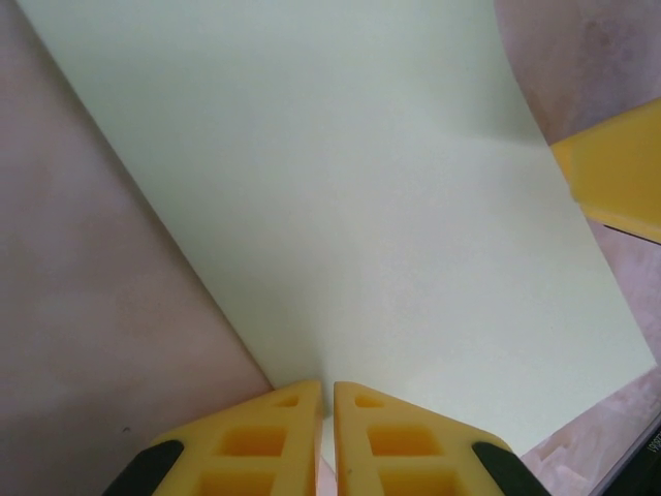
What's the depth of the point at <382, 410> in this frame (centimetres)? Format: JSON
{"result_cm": 7.4}
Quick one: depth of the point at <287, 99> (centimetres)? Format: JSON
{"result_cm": 7.4}
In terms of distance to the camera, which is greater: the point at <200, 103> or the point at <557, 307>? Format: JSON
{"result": "point at <557, 307>"}
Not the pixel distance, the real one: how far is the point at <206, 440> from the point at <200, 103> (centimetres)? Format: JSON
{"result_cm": 5.4}
